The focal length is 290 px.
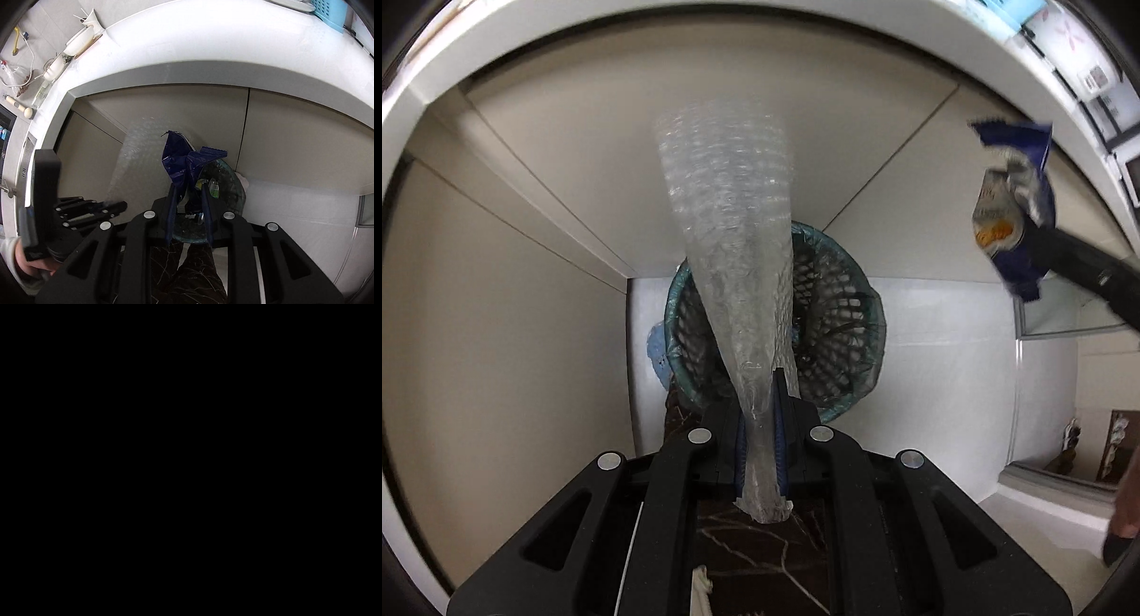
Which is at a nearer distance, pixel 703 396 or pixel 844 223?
pixel 703 396

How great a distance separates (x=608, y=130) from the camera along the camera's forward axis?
0.194m

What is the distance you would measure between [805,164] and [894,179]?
0.117 metres

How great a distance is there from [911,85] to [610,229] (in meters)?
0.438

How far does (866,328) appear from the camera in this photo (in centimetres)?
37.8

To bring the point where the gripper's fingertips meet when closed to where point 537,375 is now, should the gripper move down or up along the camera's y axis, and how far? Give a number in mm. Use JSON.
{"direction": "down", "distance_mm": 54}

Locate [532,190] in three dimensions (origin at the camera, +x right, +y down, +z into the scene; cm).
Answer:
(-27.5, -14.7, 25.1)

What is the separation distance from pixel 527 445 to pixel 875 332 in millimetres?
485

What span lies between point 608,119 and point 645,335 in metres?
0.682

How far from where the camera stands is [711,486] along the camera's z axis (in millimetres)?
64

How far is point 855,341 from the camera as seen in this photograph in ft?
1.276

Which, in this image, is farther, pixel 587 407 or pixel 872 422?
pixel 872 422

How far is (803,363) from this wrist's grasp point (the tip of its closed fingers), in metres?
0.411

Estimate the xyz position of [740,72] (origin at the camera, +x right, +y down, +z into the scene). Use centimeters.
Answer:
(-1.2, -16.8, 15.4)

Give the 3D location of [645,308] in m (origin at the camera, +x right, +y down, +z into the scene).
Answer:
(-0.325, -0.011, 0.799)

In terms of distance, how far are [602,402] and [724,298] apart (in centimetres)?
56.6

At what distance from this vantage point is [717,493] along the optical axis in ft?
0.211

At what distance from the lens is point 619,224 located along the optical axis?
1.307 ft

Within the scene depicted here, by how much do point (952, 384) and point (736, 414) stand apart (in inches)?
46.75

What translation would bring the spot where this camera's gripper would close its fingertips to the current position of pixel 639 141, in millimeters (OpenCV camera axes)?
(-110, -191, 89)

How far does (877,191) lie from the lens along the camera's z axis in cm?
33.3

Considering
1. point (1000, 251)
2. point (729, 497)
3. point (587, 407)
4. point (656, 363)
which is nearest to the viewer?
point (729, 497)

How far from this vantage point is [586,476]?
0.177ft

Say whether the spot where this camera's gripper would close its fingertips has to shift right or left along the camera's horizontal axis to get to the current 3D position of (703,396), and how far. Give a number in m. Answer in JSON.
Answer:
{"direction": "left", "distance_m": 0.065}

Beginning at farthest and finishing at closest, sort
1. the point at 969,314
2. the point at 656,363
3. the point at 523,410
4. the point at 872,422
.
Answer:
1. the point at 969,314
2. the point at 872,422
3. the point at 656,363
4. the point at 523,410

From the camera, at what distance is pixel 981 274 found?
0.803m

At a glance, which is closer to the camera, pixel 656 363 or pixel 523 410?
pixel 523 410
